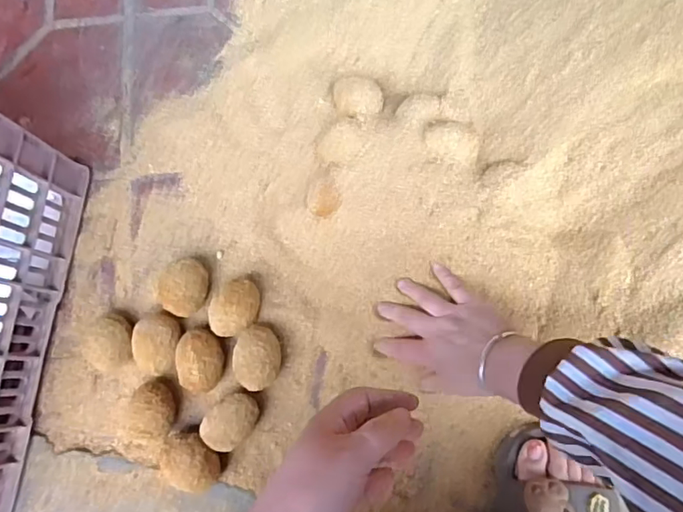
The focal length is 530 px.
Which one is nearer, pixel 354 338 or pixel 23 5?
pixel 354 338

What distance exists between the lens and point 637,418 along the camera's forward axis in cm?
31.0

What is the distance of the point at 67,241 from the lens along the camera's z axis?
626 millimetres

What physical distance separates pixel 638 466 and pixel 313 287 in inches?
14.64

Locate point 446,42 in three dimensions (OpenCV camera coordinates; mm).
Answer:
(126, -255, 638)

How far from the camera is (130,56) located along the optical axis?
0.674 meters

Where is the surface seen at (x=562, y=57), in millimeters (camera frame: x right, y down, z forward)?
(231, -206, 548)

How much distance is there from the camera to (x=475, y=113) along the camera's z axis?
59.5 centimetres

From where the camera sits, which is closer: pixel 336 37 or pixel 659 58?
pixel 659 58

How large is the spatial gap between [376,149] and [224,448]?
0.343 meters

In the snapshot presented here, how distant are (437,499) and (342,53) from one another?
1.666 ft

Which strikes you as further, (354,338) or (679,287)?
(354,338)

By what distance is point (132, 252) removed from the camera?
62.4 cm

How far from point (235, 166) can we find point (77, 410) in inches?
12.65

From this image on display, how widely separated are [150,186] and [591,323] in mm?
506

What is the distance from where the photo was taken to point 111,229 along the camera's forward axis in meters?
0.632

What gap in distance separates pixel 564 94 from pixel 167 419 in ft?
1.736

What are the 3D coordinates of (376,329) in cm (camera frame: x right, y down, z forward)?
(3.9, 7.9, 57.1)

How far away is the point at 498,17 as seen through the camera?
62.0 centimetres

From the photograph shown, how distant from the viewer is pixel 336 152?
581mm

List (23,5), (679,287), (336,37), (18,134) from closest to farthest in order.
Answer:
1. (679,287)
2. (18,134)
3. (336,37)
4. (23,5)

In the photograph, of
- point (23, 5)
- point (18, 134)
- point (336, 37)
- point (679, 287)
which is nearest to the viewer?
point (679, 287)

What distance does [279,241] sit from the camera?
0.607m
